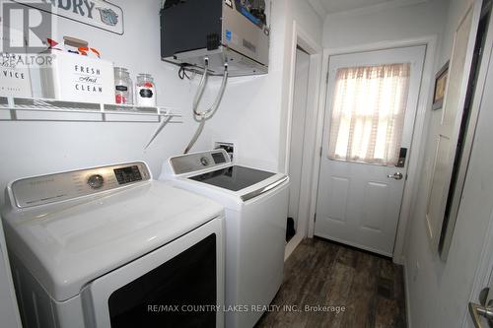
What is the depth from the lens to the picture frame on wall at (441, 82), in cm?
163.5
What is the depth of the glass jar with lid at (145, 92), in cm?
130.0
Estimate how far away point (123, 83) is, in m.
1.255
